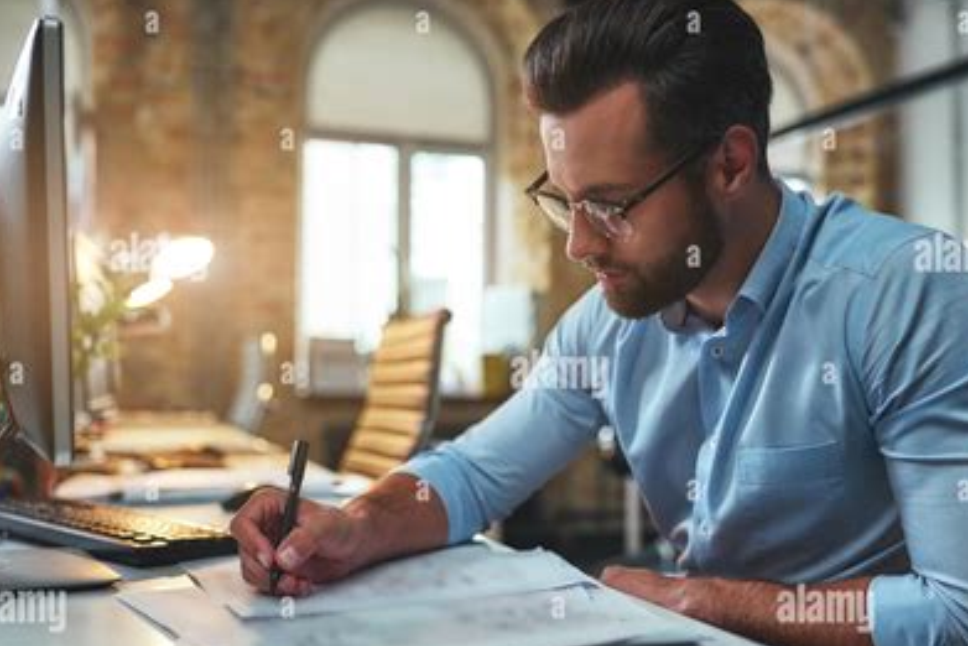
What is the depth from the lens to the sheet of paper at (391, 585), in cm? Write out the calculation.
Opposite edges: (207, 593), (573, 565)
Real size across the view ≈ 32.5 cm
Apparent size = √((573 − 207)² + (593 − 565)²) = 367 px
Focal length ≈ 1090 px
Depth = focal length × real size / apparent size = 1090 × 32.5 / 367 = 96.5 cm
